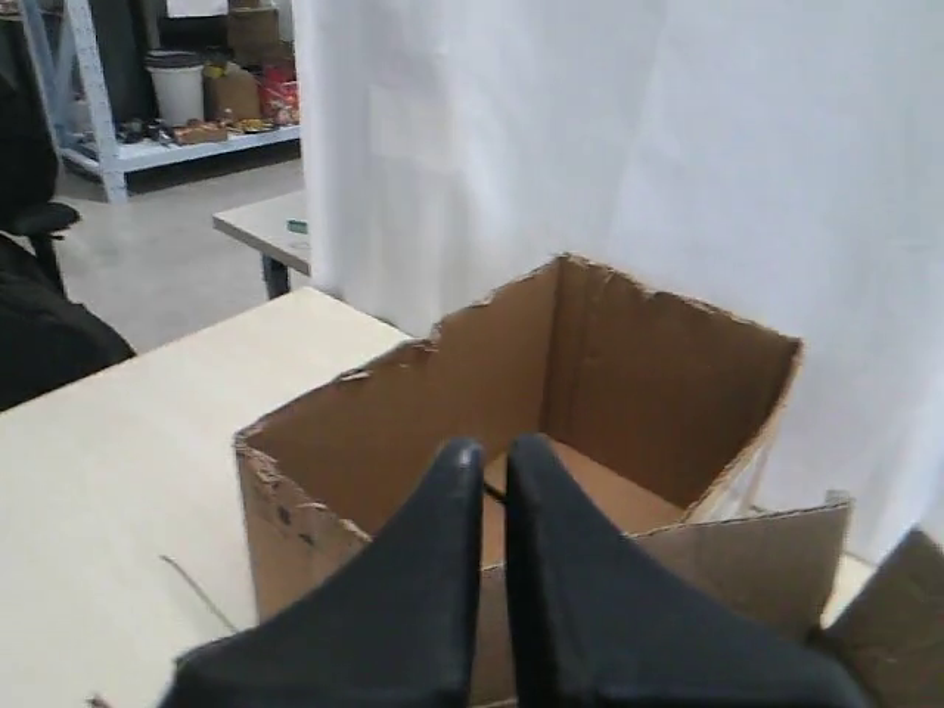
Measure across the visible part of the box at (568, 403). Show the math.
Physical size ≈ 38.2 cm
Endpoints: (240, 473), (800, 354)
Size in pixels = √((800 − 240)² + (473 − 354)²) = 573 px
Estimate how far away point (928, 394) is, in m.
0.503
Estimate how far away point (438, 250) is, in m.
0.817
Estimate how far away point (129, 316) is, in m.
2.503
